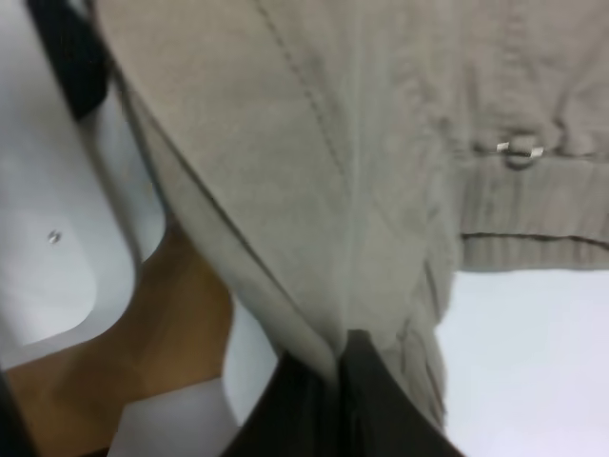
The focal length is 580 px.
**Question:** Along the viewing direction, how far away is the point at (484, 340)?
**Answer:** Approximately 346 mm.

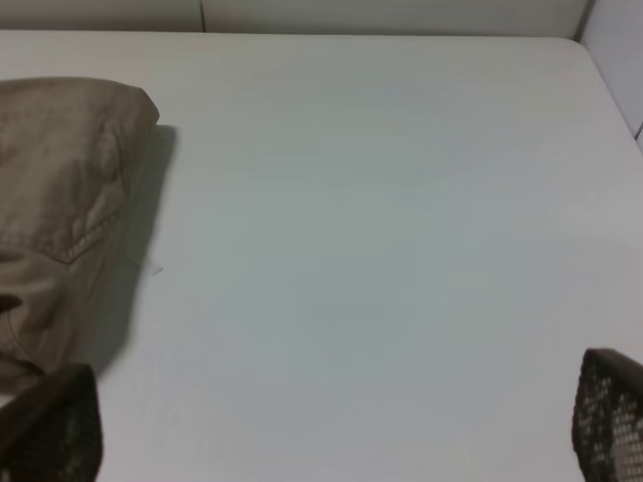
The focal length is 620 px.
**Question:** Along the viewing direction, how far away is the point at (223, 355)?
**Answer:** Approximately 429 mm.

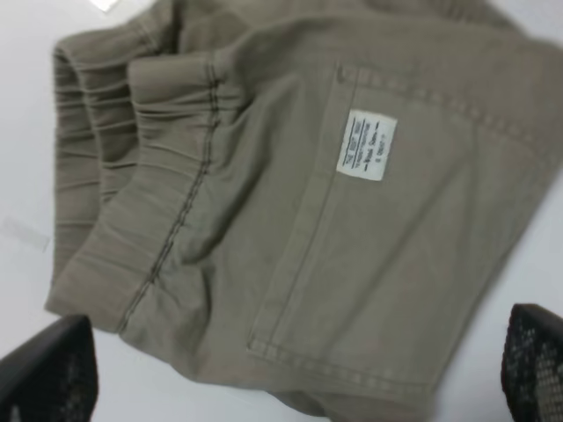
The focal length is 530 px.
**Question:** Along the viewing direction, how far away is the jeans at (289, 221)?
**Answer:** Approximately 326 mm.

